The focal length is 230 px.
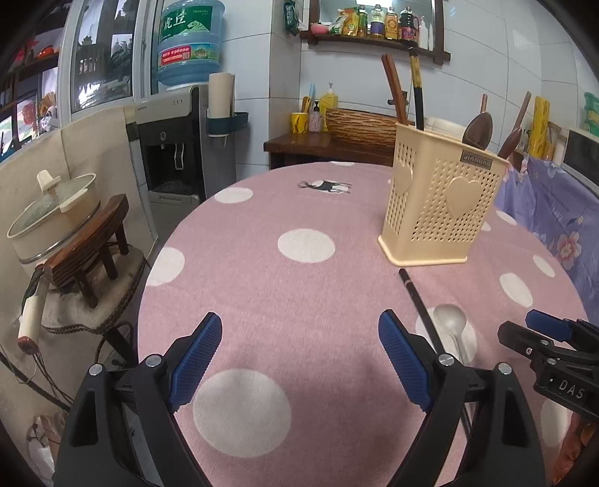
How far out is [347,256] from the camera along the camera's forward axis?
0.876ft

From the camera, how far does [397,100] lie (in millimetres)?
190

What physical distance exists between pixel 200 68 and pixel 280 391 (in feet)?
3.09

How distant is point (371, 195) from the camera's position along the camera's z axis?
419 mm

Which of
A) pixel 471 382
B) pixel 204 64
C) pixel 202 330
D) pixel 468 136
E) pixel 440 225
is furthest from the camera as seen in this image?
pixel 204 64

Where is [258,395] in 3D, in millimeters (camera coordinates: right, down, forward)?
(-30, 102, 138)

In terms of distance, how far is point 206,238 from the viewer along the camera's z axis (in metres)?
0.29

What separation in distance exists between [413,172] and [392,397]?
0.651 feet

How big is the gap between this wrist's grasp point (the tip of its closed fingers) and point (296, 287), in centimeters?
9.5

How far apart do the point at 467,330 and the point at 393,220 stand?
15.1cm

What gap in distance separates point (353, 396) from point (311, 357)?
0.149 ft

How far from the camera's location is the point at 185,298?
0.671 feet

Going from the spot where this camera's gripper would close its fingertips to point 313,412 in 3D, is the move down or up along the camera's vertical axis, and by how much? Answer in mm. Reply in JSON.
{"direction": "down", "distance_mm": 75}

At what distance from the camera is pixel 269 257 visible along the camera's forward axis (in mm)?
261

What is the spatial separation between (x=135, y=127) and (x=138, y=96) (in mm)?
161

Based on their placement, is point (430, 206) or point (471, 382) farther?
point (430, 206)

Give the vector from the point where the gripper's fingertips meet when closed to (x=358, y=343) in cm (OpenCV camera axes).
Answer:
(4.8, 4.1, 4.5)

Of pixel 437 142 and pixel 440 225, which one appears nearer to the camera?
pixel 437 142

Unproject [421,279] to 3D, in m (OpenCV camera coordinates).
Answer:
(0.140, 0.032, 0.238)

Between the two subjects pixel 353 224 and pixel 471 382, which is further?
pixel 353 224

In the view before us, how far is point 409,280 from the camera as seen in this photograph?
22.8cm

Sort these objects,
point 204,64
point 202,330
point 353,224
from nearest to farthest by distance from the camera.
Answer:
1. point 202,330
2. point 353,224
3. point 204,64

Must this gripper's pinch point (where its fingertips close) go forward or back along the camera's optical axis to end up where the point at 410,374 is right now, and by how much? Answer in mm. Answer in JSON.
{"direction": "back", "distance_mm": 58}

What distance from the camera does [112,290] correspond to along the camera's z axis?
333 millimetres

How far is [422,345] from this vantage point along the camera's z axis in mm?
78

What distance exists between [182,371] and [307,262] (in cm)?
20.0

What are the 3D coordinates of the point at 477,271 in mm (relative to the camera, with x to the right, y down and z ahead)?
(247, 27, 249)
